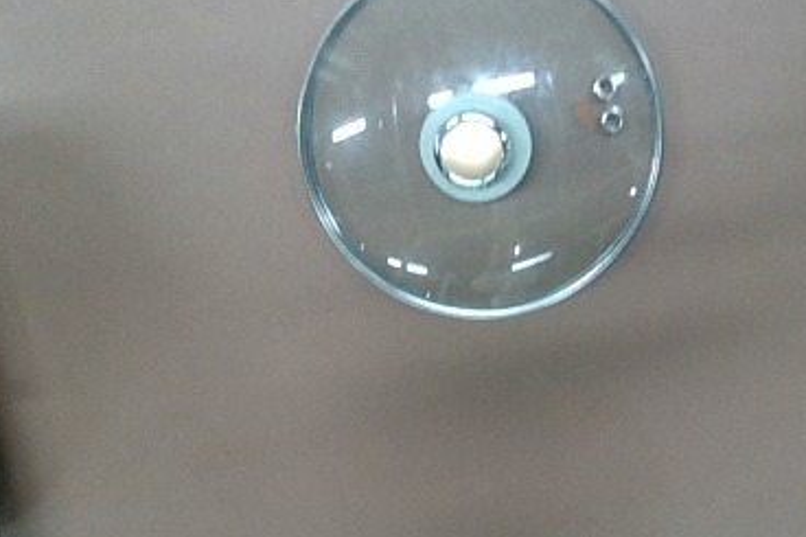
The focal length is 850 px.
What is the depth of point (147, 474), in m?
0.646
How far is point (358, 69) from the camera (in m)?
0.557
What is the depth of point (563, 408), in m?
0.605
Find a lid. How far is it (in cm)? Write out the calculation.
Location: (480, 128)
Endpoints: (298, 132), (660, 132)
Size in the image = 660 − 298 = 362 px
True size ≈ 23.9 cm
Depth = focal length × true size / size in the image = 850 × 23.9 / 362 = 56.1 cm
